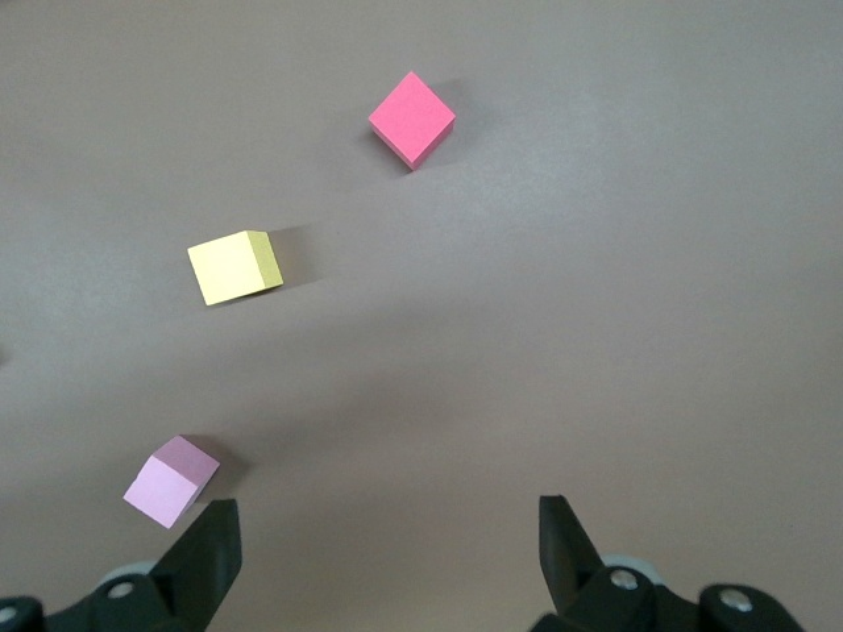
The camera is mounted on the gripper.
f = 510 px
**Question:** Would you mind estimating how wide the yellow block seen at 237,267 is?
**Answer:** 3.2 inches

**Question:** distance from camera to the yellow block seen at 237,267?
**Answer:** 19.7 inches

